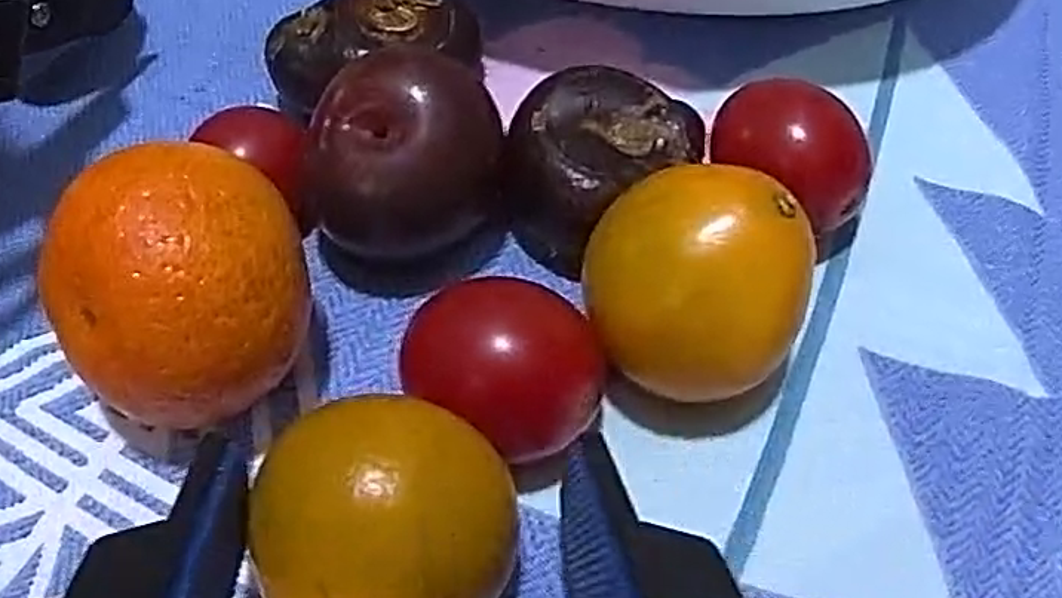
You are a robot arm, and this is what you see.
[INFO] the large orange grip opening: 1.7in
[INFO] the round yellow-orange fruit or the small red tomato in front: the round yellow-orange fruit
[INFO] sensor-to-large orange distance: 5.1in
